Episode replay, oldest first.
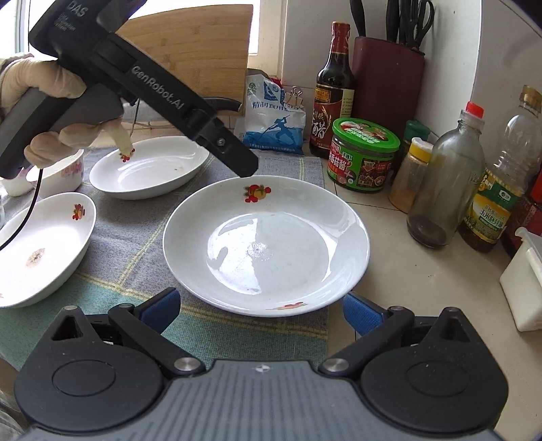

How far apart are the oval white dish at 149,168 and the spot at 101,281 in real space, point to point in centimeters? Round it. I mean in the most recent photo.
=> ~22 centimeters
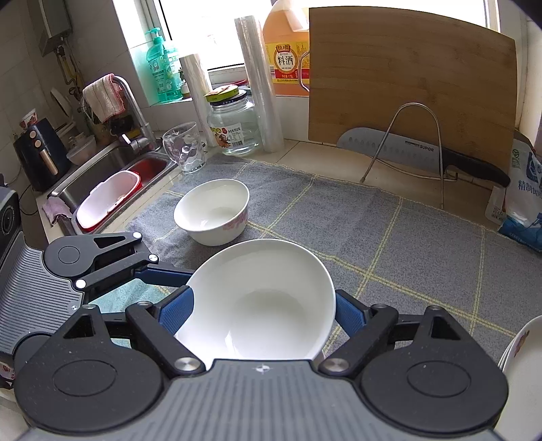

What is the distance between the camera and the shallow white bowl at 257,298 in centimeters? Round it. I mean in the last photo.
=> ~16 centimeters
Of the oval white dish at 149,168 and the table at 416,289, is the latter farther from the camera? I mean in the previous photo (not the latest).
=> no
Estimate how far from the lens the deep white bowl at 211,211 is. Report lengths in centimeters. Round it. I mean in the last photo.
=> ~39 centimeters
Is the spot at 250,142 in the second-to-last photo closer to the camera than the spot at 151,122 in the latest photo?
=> yes
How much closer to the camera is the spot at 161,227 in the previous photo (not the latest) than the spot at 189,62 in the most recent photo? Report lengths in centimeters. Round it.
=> 19 centimeters
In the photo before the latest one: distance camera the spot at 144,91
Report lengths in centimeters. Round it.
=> ~10 centimeters
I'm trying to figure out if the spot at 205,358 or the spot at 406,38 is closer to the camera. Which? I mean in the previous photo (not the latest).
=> the spot at 205,358
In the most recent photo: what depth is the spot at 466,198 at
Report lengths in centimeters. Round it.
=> ~32 centimeters
